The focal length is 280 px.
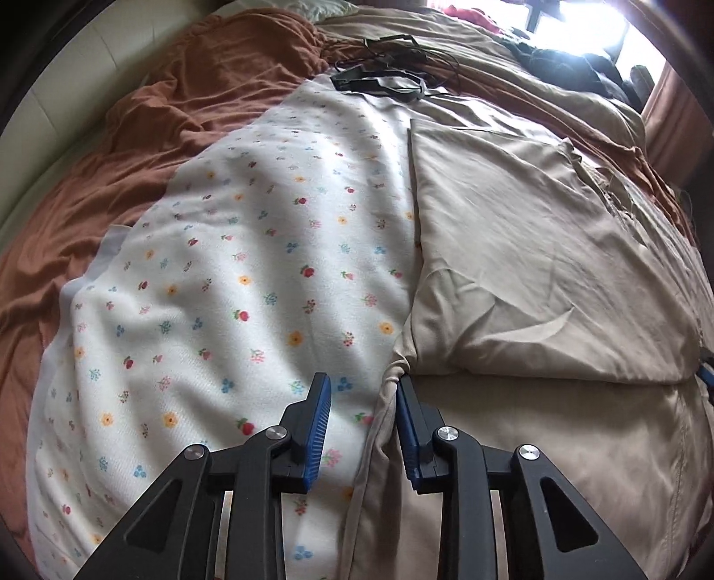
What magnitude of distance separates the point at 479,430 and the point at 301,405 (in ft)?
0.28

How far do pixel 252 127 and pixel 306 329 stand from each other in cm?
26.8

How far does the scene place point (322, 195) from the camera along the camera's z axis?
0.588 ft

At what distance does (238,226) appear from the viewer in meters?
0.16

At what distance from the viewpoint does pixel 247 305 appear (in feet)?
0.44

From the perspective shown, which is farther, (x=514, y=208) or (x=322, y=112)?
(x=322, y=112)

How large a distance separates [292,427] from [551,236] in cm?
24.9

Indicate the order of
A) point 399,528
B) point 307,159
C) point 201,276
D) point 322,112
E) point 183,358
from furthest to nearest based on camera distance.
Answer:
point 322,112, point 307,159, point 201,276, point 183,358, point 399,528

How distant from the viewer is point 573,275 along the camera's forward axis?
17.3cm

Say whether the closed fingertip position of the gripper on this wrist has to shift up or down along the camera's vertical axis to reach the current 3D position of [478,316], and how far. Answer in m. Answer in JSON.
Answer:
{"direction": "up", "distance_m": 0.032}

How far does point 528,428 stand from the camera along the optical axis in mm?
115

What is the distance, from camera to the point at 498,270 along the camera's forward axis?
159mm

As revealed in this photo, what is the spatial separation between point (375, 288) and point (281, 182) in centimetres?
10.8

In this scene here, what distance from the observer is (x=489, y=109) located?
0.35 m

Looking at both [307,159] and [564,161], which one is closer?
[307,159]

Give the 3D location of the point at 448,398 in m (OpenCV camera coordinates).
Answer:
(0.044, 0.043, 0.123)

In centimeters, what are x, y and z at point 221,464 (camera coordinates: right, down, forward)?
(-4.0, 4.5, 6.4)

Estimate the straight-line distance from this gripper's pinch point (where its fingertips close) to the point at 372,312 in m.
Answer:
0.04

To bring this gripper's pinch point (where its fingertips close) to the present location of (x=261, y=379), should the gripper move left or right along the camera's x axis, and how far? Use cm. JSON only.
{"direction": "left", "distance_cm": 4.3}

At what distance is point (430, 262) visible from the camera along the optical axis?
0.15 metres

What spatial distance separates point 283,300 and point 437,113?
357mm

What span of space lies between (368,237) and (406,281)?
39 mm

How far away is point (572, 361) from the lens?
12.4 centimetres

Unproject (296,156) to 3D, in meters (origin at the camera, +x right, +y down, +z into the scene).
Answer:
(-0.051, -0.128, 0.199)

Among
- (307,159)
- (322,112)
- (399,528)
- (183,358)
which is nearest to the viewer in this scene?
(399,528)

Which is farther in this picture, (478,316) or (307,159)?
(307,159)

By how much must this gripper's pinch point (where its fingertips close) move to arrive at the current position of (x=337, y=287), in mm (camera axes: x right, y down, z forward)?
(-11, -47, 17)
